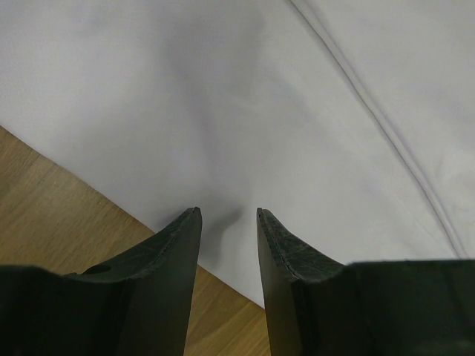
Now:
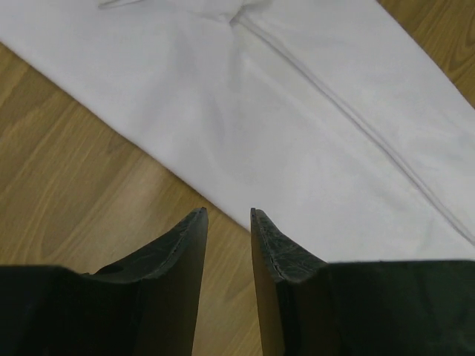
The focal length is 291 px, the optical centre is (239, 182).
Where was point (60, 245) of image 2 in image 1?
out of view
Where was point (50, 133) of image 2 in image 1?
out of view
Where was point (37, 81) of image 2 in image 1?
out of view
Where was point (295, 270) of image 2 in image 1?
on the gripper
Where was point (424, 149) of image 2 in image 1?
[466, 188]
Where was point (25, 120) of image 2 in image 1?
out of view
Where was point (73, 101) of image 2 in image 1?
out of view
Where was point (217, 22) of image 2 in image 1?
out of view
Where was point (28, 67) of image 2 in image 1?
out of view
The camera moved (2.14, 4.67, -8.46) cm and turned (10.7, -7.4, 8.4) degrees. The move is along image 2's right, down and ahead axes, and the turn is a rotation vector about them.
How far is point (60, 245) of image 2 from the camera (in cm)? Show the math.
Same point in image 1: out of view, so can't triangulate
Estimated depth ≈ 22.3 cm
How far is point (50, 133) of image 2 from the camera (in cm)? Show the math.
Same point in image 1: out of view, so can't triangulate
Estimated depth ≈ 21.7 cm
